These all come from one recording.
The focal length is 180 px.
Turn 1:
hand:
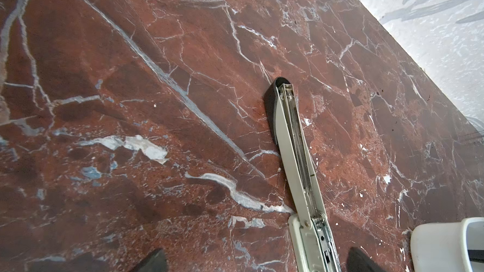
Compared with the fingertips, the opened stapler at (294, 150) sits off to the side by 42 mm to the right.
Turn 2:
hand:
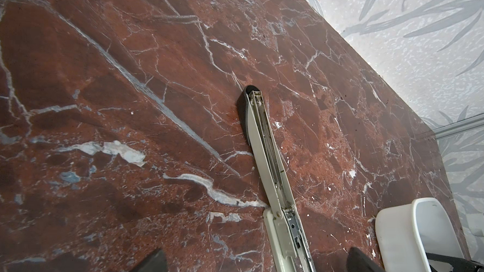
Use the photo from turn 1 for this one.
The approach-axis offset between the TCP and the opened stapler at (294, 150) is 106 mm.
